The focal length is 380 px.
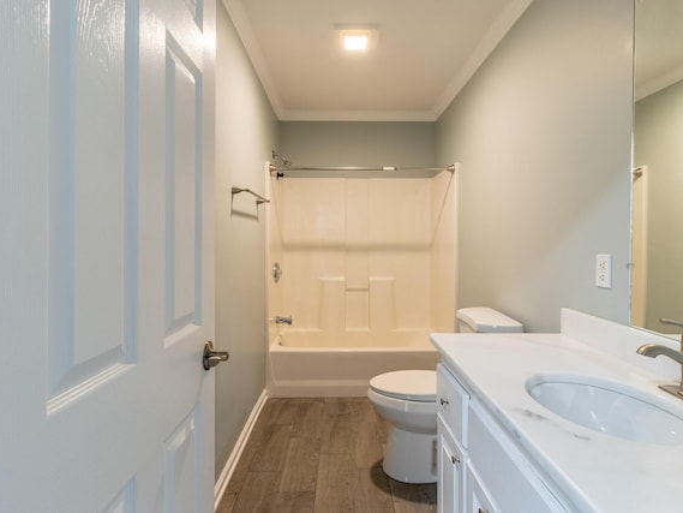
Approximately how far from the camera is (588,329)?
1.31 meters

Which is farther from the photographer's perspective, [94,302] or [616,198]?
[616,198]

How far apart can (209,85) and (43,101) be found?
24.4 inches

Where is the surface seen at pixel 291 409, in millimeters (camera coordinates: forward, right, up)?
(2740, -364, -1107)

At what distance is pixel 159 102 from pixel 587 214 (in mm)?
1410

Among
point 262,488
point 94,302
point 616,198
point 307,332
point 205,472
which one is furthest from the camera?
point 307,332

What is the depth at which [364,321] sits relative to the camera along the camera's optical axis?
142 inches

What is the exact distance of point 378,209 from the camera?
3635mm

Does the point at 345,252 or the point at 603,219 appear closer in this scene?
the point at 603,219

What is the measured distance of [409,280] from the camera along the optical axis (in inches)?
143

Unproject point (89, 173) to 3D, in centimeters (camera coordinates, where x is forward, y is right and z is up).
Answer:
(52, -35, 11)

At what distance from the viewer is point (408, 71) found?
2.66 metres

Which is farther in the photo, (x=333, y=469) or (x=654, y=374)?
(x=333, y=469)

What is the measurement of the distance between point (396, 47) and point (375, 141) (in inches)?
48.2

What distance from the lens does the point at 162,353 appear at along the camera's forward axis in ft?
2.41

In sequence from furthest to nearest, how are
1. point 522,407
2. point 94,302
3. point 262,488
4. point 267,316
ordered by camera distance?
point 267,316 > point 262,488 > point 522,407 > point 94,302

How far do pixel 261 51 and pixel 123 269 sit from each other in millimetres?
2238

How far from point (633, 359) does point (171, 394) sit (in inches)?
49.8

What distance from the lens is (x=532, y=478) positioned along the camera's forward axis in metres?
0.68

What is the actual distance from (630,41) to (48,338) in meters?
1.64

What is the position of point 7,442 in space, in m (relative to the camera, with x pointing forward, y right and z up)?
(0.40, -0.35, -0.19)

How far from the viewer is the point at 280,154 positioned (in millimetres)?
3466

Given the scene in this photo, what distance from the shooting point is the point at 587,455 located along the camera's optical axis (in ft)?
2.02
